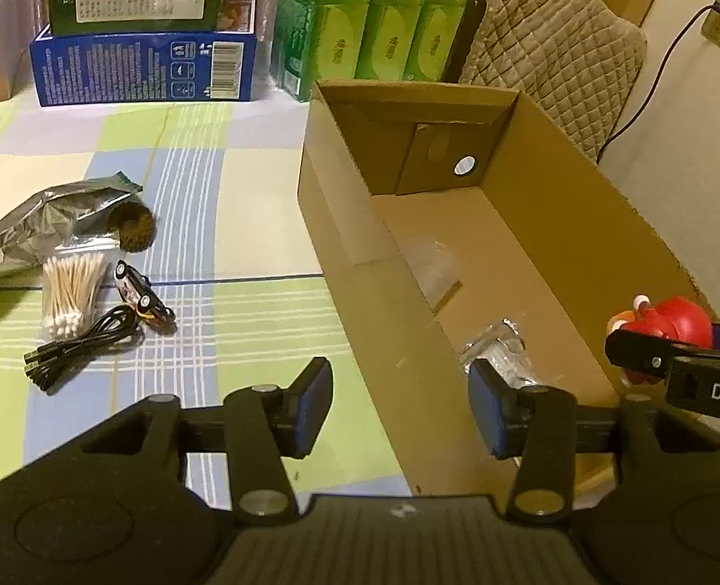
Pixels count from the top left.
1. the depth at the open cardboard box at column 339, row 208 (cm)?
31.5cm.
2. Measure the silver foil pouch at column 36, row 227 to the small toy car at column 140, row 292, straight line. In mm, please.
108mm.
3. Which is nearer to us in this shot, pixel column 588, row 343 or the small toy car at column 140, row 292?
The small toy car at column 140, row 292.
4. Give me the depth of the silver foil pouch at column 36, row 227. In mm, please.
301mm.
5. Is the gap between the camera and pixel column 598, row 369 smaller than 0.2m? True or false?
False.
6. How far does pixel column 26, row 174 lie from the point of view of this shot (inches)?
14.9in.
